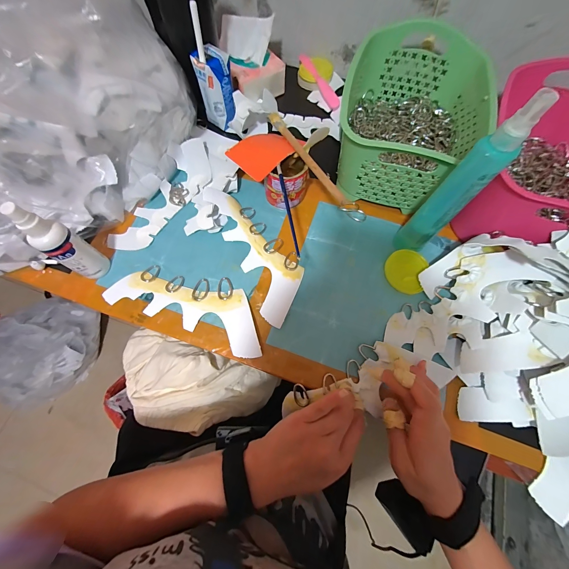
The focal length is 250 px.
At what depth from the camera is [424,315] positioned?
343 millimetres

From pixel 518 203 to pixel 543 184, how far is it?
0.204 m

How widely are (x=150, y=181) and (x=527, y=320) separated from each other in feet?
1.742

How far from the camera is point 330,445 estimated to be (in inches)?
9.78

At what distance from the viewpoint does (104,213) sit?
0.378 meters

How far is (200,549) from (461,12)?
2.466ft

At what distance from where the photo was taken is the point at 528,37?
1.297ft

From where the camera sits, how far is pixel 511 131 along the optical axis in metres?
0.213

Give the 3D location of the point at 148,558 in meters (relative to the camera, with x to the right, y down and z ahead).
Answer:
(-0.107, 0.216, 0.199)

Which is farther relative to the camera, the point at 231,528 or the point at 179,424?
the point at 179,424

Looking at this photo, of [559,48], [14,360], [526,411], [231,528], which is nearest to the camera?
[231,528]

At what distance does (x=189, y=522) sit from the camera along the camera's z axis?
0.241 meters

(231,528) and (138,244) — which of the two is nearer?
(231,528)

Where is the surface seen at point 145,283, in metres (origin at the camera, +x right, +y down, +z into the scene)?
(-0.198, -0.002, 0.360)

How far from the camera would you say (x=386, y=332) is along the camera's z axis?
33.9 centimetres

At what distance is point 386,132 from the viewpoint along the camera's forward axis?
42.2 cm

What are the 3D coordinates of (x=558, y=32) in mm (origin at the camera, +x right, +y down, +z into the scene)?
(413, -380, 380)

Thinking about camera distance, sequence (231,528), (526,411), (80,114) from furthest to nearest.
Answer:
(80,114), (526,411), (231,528)

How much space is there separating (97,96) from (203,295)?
284mm

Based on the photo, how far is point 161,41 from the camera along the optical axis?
390 mm

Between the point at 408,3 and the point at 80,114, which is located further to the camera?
the point at 408,3

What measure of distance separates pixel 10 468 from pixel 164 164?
1167 mm

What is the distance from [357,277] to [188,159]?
1.089ft
